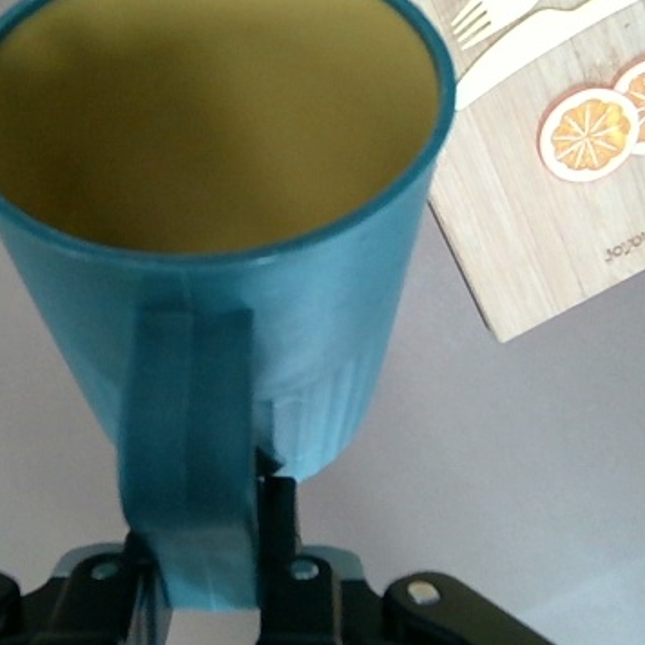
Prompt: Does a 40 mm opening suffice to grasp the handle @ (183, 426) across its width? Answer yes or no.
Response: Yes.

Prompt: Please tell me the depth of the handle @ (183, 426) as seen from the camera. Use mm.
Response: Approximately 92 mm.

Prompt: What's the distance from my viewpoint to the cup? Use mm.
Response: Approximately 162 mm.

